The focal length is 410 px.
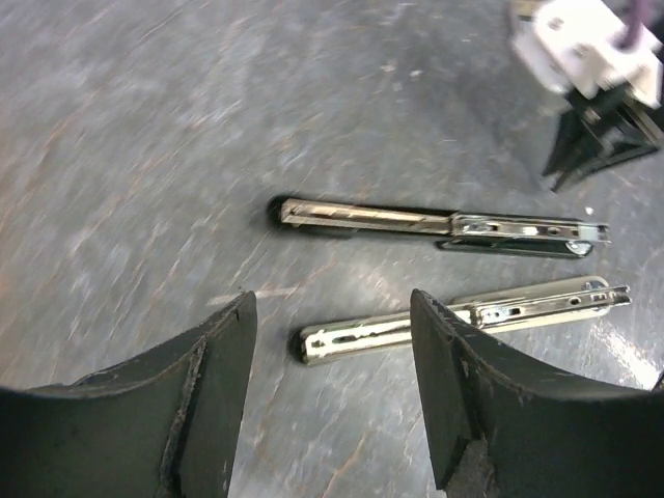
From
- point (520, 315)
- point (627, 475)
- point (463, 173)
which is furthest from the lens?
point (463, 173)

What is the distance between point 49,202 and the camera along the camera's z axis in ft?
0.891

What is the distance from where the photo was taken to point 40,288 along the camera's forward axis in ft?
0.864

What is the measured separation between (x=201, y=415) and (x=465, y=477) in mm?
58

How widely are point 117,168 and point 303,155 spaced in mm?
133

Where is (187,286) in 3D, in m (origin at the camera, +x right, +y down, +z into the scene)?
(-0.106, 0.026, 0.284)

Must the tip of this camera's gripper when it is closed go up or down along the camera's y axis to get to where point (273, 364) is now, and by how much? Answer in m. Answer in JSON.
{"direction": "down", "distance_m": 0.062}

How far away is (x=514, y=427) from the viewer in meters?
0.062

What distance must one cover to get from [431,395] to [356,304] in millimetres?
196

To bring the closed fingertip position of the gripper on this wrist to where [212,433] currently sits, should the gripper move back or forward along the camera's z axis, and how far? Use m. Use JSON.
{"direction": "back", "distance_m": 0.054}

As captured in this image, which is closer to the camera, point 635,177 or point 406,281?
point 406,281

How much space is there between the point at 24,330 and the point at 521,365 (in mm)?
298

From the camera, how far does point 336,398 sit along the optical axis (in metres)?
0.297

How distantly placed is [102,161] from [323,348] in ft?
0.662

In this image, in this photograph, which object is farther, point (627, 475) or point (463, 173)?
point (463, 173)

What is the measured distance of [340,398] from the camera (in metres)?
0.298

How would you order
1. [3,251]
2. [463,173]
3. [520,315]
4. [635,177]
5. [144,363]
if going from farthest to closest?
[635,177] > [463,173] > [520,315] > [3,251] > [144,363]

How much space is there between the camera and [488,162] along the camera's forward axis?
0.356 m

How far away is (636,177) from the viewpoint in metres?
0.392

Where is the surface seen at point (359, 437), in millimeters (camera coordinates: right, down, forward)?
(15, 137, 297)

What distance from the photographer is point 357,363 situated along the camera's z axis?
30.4 cm

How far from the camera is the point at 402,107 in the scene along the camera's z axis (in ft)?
1.128

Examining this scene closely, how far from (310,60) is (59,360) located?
284 millimetres

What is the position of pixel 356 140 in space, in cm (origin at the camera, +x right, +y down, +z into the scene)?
(1.4, -8.9, 33.0)

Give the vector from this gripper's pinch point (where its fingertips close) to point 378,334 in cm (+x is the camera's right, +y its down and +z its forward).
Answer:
(3.1, 4.1, 14.0)

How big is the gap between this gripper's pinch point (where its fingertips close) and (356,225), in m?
0.150

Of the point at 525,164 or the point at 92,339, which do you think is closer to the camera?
the point at 92,339
